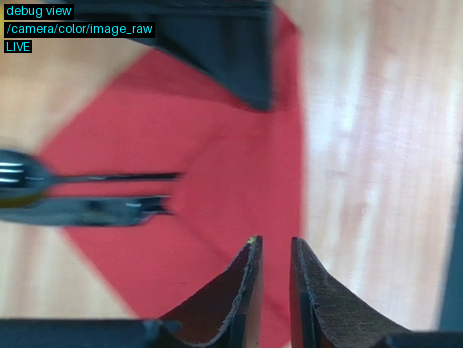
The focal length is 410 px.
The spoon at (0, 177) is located 0.195 m from the end effector's fingertips.
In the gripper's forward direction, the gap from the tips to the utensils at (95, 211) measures 0.078 m.
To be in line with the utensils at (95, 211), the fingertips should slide 0.115 m left.
